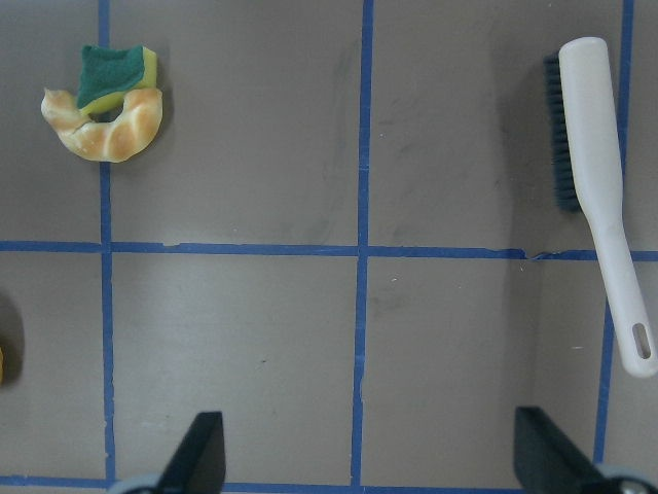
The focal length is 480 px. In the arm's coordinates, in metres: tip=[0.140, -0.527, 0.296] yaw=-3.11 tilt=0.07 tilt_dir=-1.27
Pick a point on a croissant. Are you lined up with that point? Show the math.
Croissant: pixel (108, 128)
Going straight down, the gripper lands at: (350, 299)
Gap right in the image ≈ -0.212 m
Gap up in the image ≈ 0.159 m
Image right, in the arm's axes = (cos(yaw), sin(yaw)) = (cos(-3.11), sin(-3.11)) = (-1.000, -0.032)
Image up, in the arm's axes = (-sin(yaw), cos(yaw)) = (0.032, -1.000)
Move = gap right × image right + gap up × image up = -0.212 × (-1.000, -0.032) + 0.159 × (0.032, -1.000) = (0.217, -0.152) m
Target = tip + move = (0.140, -0.527) + (0.217, -0.152) = (0.357, -0.679) m
Distance to move = √(0.217² + (-0.152)²) = 0.265 m
Lined up (within 0.02 m)? 0.265 ≥ 0.02, so no
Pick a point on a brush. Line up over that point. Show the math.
Brush: pixel (601, 197)
Going straight down, the gripper lands at: (350, 299)
Gap right in the image ≈ 0.207 m
Gap up in the image ≈ 0.091 m
Image right, in the arm's axes = (cos(yaw), sin(yaw)) = (cos(-3.11), sin(-3.11)) = (-1.000, -0.032)
Image up, in the arm's axes = (-sin(yaw), cos(yaw)) = (0.032, -1.000)
Move = gap right × image right + gap up × image up = 0.207 × (-1.000, -0.032) + 0.091 × (0.032, -1.000) = (-0.204, -0.098) m
Target = tip + move = (0.140, -0.527) + (-0.204, -0.098) = (-0.064, -0.625) m
Distance to move = √((-0.204)² + (-0.098)²) = 0.226 m
Already lined up (within 0.02 m)? 0.226 ≥ 0.02, so no
